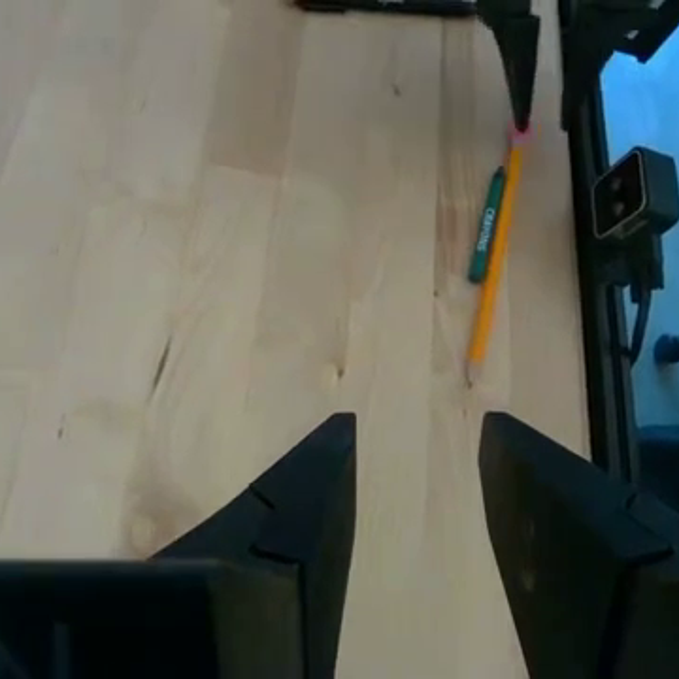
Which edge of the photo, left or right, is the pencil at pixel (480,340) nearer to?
Right.
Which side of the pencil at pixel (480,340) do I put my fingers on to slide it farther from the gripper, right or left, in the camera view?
Left.
